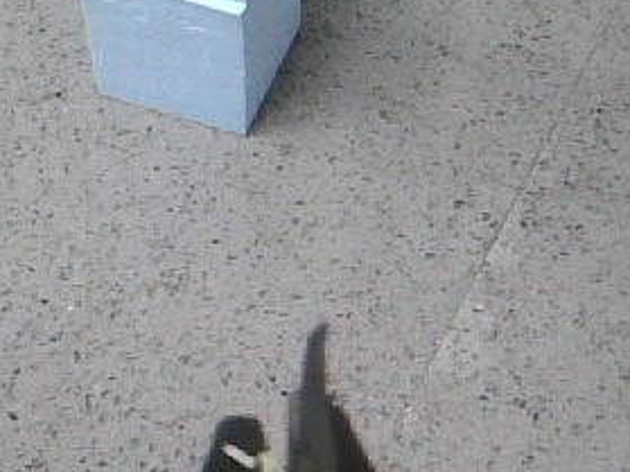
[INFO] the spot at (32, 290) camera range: 0.357 meters
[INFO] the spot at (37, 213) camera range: 0.374 meters
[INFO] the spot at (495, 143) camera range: 0.398 meters
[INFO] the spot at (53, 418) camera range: 0.332 meters
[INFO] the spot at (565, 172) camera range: 0.391 meters
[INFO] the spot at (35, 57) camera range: 0.415 meters
